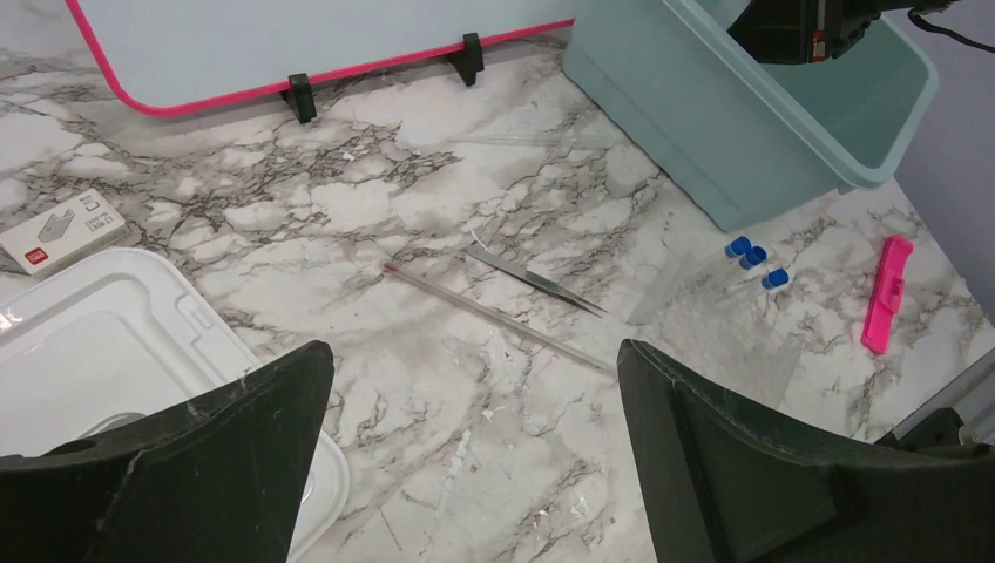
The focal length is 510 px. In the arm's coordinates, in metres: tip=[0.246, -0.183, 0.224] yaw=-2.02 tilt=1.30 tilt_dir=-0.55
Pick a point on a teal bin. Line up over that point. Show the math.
Teal bin: pixel (765, 135)
Spot straight below the gripper: (384, 438)
Offset right in the image ≈ 0.255 m
Offset up in the image ≈ 0.219 m
Image right, in the arm's axes = (cos(yaw), sin(yaw)) = (cos(-2.02), sin(-2.02)) = (-0.434, -0.901)
Image up, in the arm's axes = (-sin(yaw), cos(yaw)) = (0.901, -0.434)
Move = offset right × image right + offset up × image up = 0.255 × (-0.434, -0.901) + 0.219 × (0.901, -0.434) = (0.087, -0.325) m
New position = tip + move = (0.246, -0.183) + (0.087, -0.325) = (0.333, -0.508) m
Distance to move = √(0.087² + (-0.325)²) = 0.336 m
Lined up before the move (within 0.02 m)? 0.336 ≥ 0.02, so no
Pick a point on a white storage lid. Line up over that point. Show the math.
White storage lid: pixel (119, 345)
Spot straight below the gripper: (384, 438)
Offset right in the image ≈ -0.157 m
Offset up in the image ≈ 0.044 m
Image right, in the arm's axes = (cos(yaw), sin(yaw)) = (cos(-2.02), sin(-2.02)) = (-0.434, -0.901)
Image up, in the arm's axes = (-sin(yaw), cos(yaw)) = (0.901, -0.434)
Move = offset right × image right + offset up × image up = -0.157 × (-0.434, -0.901) + 0.044 × (0.901, -0.434) = (0.108, 0.122) m
New position = tip + move = (0.246, -0.183) + (0.108, 0.122) = (0.354, -0.061) m
Distance to move = √(0.108² + 0.122²) = 0.163 m
Lined up before the move (within 0.02 m)? 0.163 ≥ 0.02, so no
